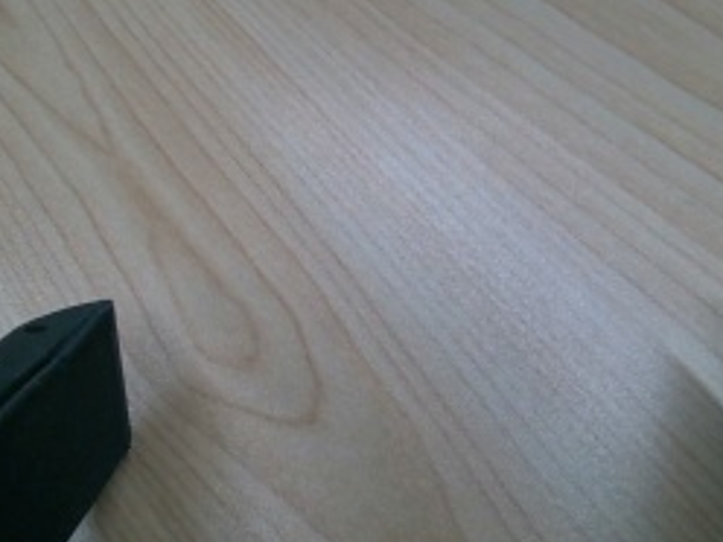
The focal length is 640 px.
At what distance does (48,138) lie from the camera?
0.12 meters

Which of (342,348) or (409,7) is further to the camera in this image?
(409,7)

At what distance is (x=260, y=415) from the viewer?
0.10m

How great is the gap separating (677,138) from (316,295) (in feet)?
0.25

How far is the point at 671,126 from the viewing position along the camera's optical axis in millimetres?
123

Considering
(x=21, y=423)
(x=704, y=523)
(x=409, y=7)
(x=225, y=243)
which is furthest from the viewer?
(x=409, y=7)

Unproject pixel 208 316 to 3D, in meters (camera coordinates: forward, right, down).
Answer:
(0.107, -0.026, 0.008)

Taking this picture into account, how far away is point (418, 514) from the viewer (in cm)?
9.4

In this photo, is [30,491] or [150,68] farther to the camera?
[150,68]

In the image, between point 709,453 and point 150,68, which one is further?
point 150,68

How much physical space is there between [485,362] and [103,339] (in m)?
0.06

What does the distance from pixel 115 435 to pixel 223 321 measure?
0.03m

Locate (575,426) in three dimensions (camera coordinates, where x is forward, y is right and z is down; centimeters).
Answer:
(9.9, 3.4, 2.4)

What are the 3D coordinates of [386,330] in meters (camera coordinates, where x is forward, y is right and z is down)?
(0.106, 0.004, 0.010)

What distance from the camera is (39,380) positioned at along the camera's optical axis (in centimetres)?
6.5

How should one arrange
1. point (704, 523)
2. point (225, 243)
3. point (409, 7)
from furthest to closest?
point (409, 7) → point (225, 243) → point (704, 523)

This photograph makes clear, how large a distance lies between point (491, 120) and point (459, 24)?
0.03m

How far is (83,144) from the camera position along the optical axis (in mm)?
123

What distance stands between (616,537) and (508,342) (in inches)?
1.29

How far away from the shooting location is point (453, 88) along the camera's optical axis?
5.03 inches

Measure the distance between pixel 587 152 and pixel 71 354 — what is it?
9.6cm

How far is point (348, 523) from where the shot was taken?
9.3 cm

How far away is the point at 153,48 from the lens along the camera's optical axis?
133 millimetres
